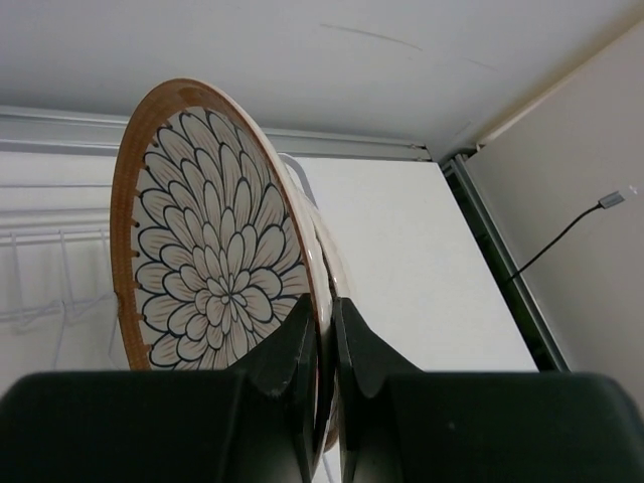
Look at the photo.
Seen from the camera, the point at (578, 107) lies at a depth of 71.8 cm.
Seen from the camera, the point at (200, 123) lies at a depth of 18.6 cm.
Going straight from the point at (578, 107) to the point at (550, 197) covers 17.0 cm.
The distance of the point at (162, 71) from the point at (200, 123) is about 29.8 cm.
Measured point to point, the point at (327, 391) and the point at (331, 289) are 3.3 cm apart.
